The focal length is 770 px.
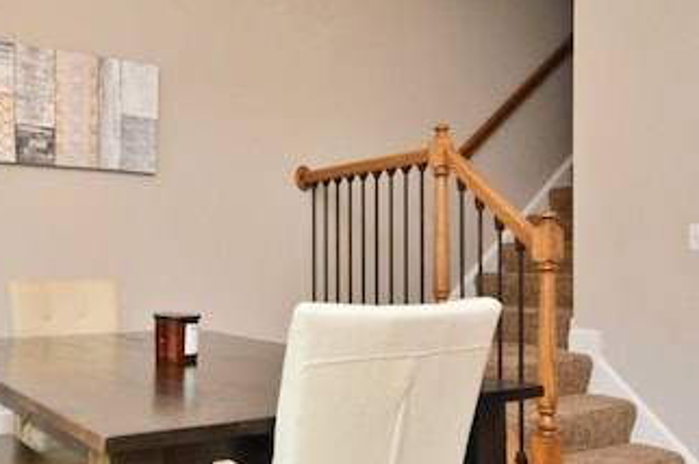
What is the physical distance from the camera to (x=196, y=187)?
3596 mm

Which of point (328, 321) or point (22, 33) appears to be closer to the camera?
point (328, 321)

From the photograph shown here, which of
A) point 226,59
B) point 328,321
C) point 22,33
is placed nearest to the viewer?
point 328,321

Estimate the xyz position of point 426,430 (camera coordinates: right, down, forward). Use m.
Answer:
(0.13, 0.33, 1.30)

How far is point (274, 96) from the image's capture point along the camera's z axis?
390cm

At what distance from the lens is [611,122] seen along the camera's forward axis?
3.74m

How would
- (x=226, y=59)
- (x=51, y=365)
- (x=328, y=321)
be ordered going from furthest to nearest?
(x=226, y=59) > (x=51, y=365) > (x=328, y=321)

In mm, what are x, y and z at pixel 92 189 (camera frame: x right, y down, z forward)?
(-1122, -184, 3277)

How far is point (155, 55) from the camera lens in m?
3.49

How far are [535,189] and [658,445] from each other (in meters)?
2.12

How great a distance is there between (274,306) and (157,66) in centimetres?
129

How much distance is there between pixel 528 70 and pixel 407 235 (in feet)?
5.41

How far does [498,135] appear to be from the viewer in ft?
16.2

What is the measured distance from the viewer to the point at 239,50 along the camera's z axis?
378 cm

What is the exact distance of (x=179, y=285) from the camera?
351cm

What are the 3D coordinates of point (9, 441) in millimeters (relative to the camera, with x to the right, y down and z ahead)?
(-1053, 648, 2276)

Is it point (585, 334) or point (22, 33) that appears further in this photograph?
point (585, 334)

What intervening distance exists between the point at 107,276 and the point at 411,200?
1.95 m

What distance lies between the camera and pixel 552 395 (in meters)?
2.79

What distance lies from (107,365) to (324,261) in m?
2.26

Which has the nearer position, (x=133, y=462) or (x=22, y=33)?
(x=133, y=462)

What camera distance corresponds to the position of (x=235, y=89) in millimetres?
3761

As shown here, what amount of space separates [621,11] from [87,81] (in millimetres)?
2450
